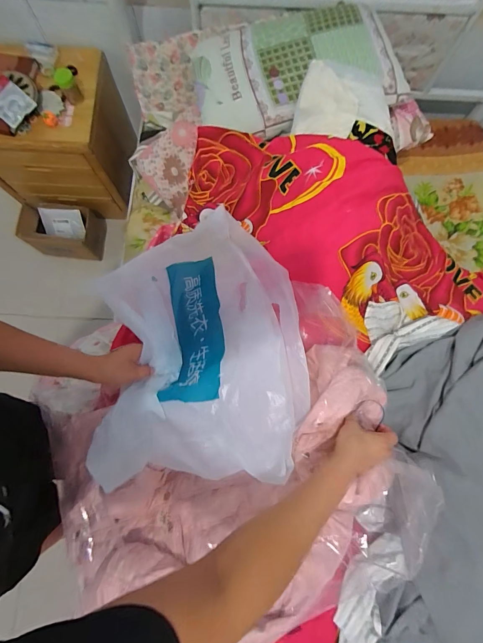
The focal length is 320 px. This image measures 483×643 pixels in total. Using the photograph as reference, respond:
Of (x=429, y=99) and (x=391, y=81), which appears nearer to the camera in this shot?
(x=391, y=81)

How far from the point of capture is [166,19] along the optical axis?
39.51 inches

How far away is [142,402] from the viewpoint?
20.65 inches

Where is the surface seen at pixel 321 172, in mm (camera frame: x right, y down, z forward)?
(166, -310, 670)

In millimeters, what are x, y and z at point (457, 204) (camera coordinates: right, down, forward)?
(740, -401, 1109)

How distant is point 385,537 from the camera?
593mm

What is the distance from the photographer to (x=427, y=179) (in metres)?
1.121

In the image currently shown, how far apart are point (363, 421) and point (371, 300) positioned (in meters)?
0.259

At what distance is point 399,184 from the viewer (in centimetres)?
66.5

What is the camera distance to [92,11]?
3.343 ft

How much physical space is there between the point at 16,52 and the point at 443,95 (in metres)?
1.446

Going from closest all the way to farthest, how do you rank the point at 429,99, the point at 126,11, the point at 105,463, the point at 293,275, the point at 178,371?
1. the point at 105,463
2. the point at 178,371
3. the point at 293,275
4. the point at 126,11
5. the point at 429,99

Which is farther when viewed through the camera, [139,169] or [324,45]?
[139,169]

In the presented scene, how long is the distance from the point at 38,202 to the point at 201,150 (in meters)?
0.949

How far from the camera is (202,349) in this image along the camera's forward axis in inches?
24.45

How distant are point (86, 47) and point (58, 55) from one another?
9.6 centimetres

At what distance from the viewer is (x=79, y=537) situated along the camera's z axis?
2.195 ft

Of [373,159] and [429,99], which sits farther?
[429,99]

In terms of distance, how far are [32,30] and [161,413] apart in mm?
1392

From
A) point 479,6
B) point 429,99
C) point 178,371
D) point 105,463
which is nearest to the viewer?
point 105,463

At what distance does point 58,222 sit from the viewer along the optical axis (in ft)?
4.623

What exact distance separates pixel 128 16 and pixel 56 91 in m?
0.327

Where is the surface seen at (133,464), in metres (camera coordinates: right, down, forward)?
(-0.172, 0.228, 0.515)
